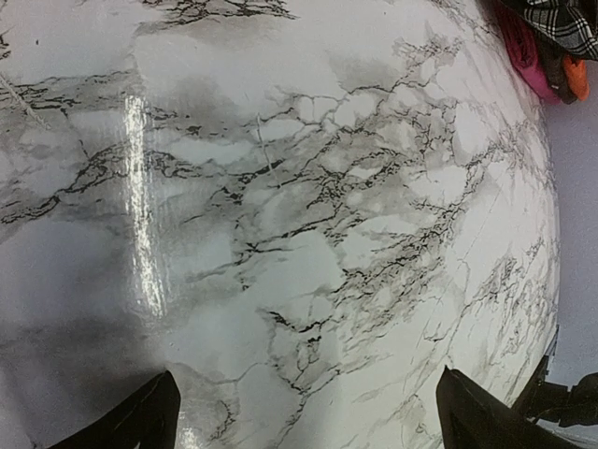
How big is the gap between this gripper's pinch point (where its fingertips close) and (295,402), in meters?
0.040

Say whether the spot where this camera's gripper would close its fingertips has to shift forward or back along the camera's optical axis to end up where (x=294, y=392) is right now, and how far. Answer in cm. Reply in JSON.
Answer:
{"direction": "forward", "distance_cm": 3.2}

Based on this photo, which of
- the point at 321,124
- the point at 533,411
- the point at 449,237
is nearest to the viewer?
the point at 321,124

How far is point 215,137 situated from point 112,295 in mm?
65

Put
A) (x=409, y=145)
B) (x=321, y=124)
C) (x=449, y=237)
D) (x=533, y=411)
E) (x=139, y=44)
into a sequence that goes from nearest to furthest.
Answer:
(x=139, y=44) → (x=321, y=124) → (x=409, y=145) → (x=449, y=237) → (x=533, y=411)

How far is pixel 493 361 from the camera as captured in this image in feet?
0.831

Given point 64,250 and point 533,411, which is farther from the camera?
point 533,411

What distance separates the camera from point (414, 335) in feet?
0.565

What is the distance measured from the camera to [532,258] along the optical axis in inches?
12.63

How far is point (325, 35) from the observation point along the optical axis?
0.449 ft

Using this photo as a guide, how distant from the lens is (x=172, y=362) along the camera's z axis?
0.097 meters

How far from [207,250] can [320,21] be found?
124 mm

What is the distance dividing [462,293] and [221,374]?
0.177 m

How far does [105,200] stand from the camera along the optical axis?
0.086 m

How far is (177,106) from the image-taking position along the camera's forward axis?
0.099 metres

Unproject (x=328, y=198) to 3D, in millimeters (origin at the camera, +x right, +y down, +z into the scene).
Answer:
(10, -14, 136)

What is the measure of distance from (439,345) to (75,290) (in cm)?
20.5

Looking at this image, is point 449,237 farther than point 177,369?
Yes

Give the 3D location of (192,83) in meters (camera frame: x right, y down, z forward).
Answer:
(-0.041, -0.053, 0.101)

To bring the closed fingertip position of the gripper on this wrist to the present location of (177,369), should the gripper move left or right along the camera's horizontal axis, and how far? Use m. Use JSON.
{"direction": "left", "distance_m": 0.046}

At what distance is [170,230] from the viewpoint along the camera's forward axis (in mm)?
98

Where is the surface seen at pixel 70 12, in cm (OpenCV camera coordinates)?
(-8.4, -7.8, 7.2)

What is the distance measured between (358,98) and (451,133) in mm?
94

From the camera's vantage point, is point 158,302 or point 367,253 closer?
point 158,302

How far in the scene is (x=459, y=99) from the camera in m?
0.212

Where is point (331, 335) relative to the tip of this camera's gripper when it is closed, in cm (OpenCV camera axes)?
(1.1, -0.6, 4.3)

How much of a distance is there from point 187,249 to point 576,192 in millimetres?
641
